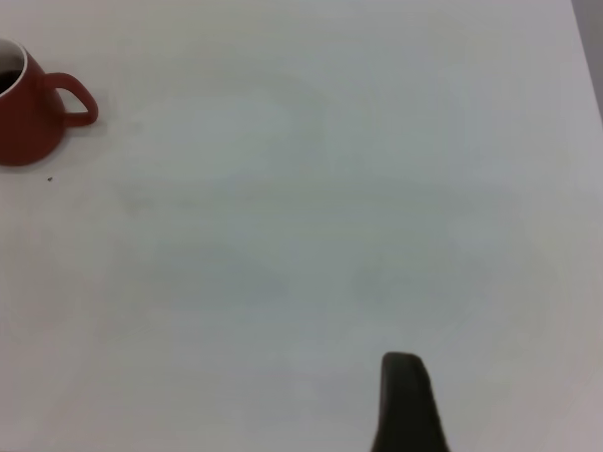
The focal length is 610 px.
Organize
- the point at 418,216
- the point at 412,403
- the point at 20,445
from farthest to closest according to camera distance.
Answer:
the point at 418,216
the point at 20,445
the point at 412,403

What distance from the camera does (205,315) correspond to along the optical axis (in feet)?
1.638

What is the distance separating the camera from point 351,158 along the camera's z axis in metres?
0.580

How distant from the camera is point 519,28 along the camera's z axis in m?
0.668

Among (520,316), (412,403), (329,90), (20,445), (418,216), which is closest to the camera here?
(412,403)

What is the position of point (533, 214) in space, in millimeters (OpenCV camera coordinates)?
(207, -10, 550)

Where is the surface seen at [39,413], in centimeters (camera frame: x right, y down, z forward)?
(-19.7, 14.1, 45.9)

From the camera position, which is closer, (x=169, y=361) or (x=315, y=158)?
(x=169, y=361)

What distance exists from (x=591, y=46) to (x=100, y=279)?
0.575 metres

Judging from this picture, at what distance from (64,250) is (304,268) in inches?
8.19

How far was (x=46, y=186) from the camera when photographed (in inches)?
22.10

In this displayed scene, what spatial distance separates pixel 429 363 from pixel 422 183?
0.170 meters

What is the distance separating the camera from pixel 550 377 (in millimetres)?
477

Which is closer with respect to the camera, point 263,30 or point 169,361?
point 169,361

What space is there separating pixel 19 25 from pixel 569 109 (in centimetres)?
58.3

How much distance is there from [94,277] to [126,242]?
40mm

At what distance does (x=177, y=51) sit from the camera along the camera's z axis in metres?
0.648

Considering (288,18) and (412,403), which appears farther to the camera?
(288,18)

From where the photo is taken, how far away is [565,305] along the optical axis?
0.507 meters

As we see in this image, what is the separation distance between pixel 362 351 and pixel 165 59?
0.369 m

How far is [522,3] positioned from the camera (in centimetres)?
68.8

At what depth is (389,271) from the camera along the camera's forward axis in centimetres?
52.1

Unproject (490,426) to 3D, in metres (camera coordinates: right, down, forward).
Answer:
(0.140, 0.149, 0.458)
